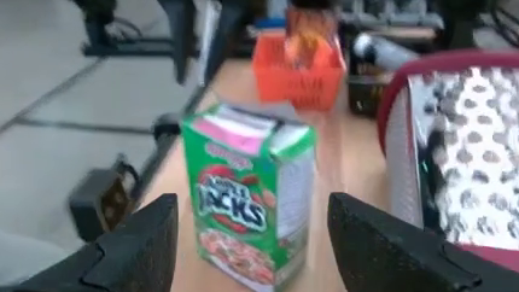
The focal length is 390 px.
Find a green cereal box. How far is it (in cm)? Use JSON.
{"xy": [251, 194], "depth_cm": 23.3}
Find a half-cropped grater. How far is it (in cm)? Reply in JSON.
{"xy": [502, 165], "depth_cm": 22.7}
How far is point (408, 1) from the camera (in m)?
2.069
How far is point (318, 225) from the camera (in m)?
0.333
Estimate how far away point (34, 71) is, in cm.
325.2
